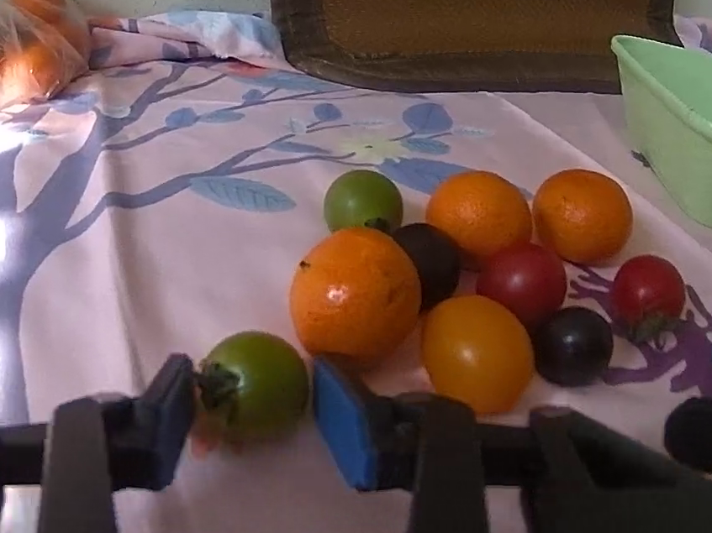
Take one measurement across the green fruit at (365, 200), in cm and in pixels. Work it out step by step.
True span ≈ 2.7 cm
Endpoints: (324, 200), (403, 201)
Span in the image = sqrt((403 - 324)^2 + (201 - 200)^2) = 79 px
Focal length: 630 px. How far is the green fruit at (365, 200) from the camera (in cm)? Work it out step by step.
Distance from the camera = focal length * true span / span in the image = 630 * 2.7 / 79 = 21.5 cm
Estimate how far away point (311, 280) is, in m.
0.17
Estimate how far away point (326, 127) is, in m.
0.31
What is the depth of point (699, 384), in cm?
16.7
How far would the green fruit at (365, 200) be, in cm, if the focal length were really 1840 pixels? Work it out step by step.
Distance from the camera = focal length * true span / span in the image = 1840 * 2.7 / 79 = 62.9 cm
